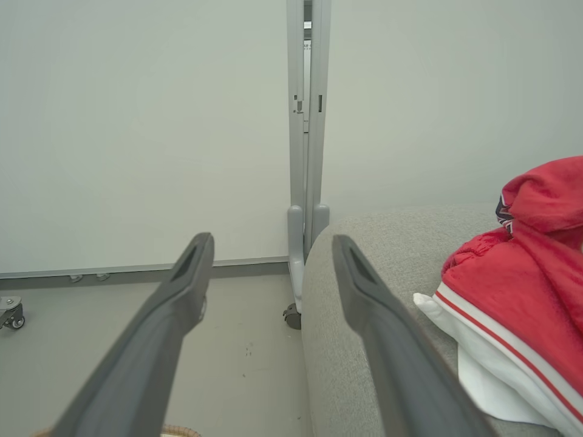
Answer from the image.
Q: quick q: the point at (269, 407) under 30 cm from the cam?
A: no
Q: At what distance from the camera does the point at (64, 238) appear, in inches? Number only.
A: 29.2
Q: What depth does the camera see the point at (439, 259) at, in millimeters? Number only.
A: 373
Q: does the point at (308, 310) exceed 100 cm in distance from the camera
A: no
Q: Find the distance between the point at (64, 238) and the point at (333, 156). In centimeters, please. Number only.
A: 74.0
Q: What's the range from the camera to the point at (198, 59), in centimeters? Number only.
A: 59.1
